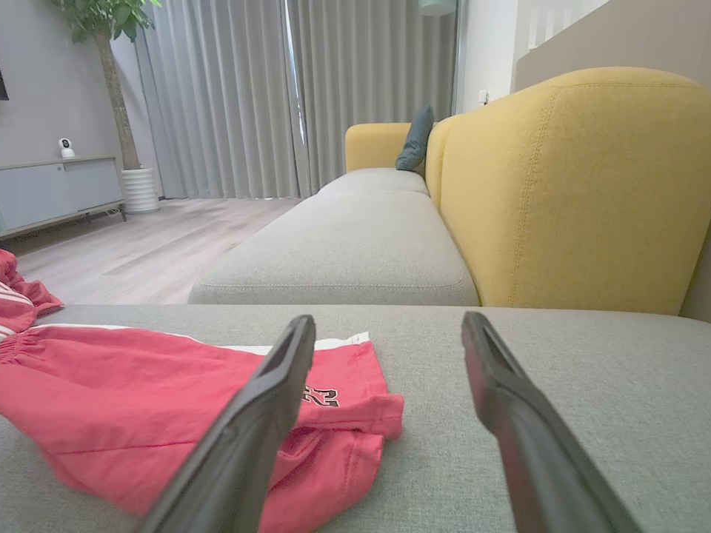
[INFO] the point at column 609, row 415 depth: 10.1 inches
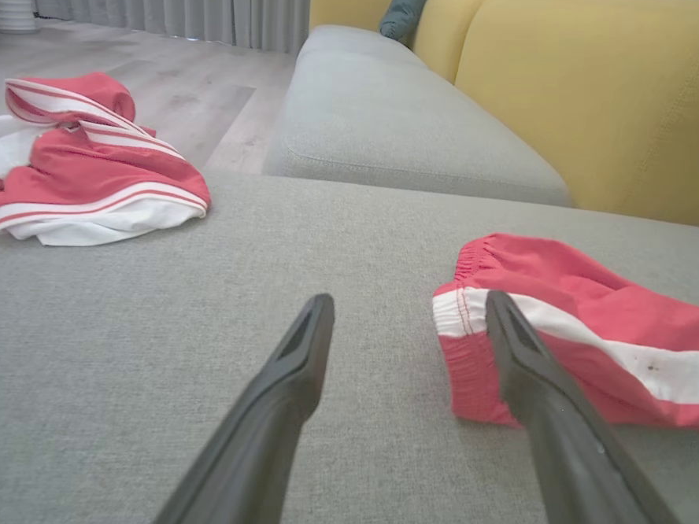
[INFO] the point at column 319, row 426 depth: 7.7 inches
